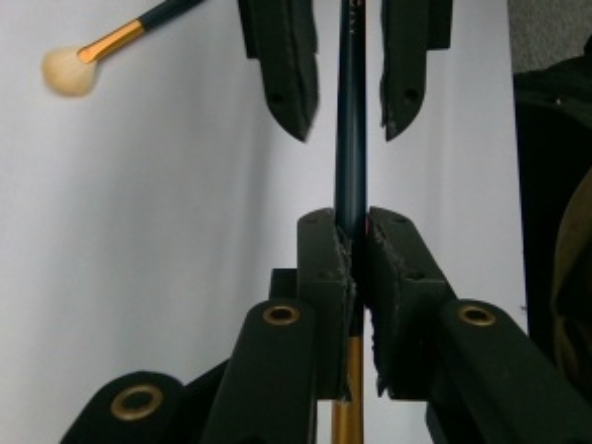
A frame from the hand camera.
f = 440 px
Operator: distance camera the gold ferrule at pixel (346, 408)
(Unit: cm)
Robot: 8.7 centimeters
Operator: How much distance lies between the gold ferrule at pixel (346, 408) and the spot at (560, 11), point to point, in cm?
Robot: 114.6 centimeters
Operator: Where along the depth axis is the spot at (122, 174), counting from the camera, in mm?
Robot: 213 millimeters
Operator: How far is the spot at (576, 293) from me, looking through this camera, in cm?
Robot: 27.7 centimeters
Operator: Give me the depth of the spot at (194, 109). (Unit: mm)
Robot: 220 millimeters
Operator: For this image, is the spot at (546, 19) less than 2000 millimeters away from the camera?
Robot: Yes
